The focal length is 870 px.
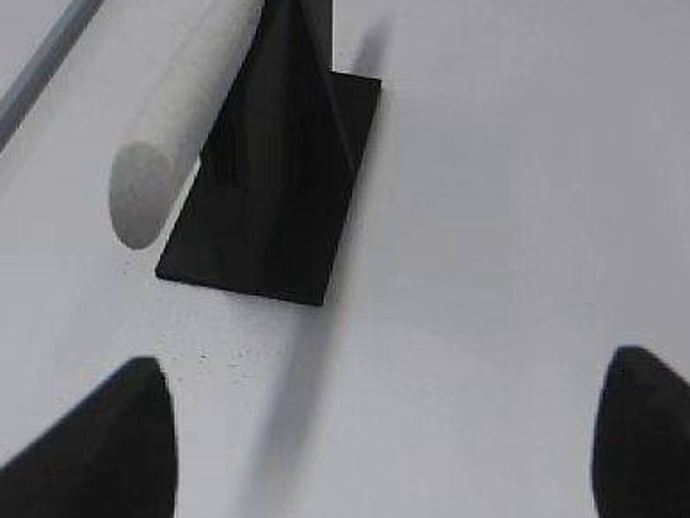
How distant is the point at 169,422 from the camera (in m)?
0.12

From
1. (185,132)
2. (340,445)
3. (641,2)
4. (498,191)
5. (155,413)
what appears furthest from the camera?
(641,2)

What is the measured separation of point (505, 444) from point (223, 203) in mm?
153

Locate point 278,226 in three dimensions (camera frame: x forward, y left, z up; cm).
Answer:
(41.9, 3.2, 1.5)

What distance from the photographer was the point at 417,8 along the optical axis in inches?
21.27

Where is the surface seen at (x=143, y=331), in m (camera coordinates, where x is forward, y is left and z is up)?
(0.394, 0.089, -0.032)

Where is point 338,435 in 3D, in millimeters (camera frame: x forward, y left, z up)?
(364, 2, -73)

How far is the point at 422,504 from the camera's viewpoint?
1.137 feet

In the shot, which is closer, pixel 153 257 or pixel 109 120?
pixel 153 257

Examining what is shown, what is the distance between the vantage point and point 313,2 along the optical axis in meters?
0.39

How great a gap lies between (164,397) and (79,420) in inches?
0.62

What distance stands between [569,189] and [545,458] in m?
0.15

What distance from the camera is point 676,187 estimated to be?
1.488 ft

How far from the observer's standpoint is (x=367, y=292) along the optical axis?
1.338 feet

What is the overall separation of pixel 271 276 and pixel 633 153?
0.21 metres

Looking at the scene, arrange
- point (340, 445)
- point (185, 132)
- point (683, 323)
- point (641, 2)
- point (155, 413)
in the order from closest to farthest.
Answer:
1. point (155, 413)
2. point (185, 132)
3. point (340, 445)
4. point (683, 323)
5. point (641, 2)

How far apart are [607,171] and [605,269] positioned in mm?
68

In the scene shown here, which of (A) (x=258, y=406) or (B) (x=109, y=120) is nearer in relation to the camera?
(A) (x=258, y=406)

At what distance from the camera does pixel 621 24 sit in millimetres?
537

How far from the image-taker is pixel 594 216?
0.44 meters

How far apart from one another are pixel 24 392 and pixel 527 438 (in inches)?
8.28

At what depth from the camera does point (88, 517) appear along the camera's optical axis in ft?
0.30
